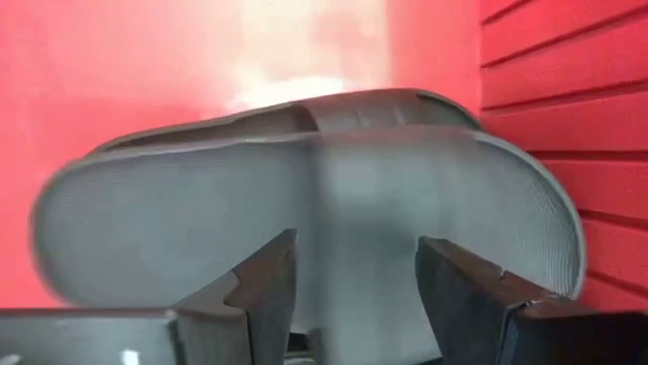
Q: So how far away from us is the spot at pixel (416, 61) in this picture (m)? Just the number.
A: 0.24
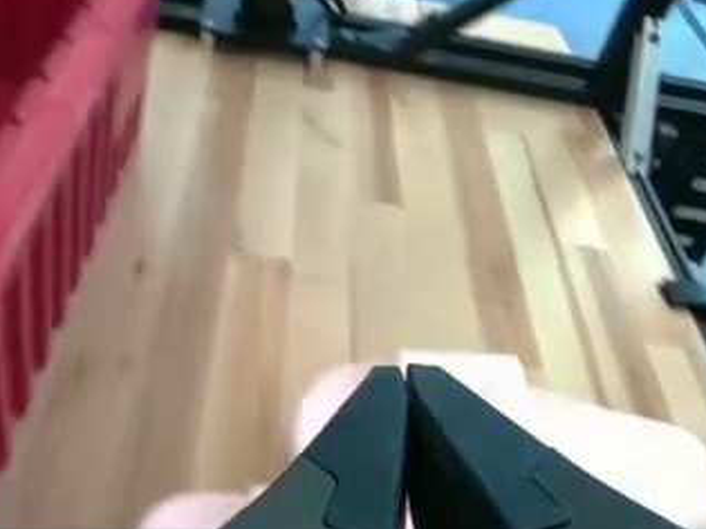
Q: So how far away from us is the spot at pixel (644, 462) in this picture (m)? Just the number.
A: 0.43
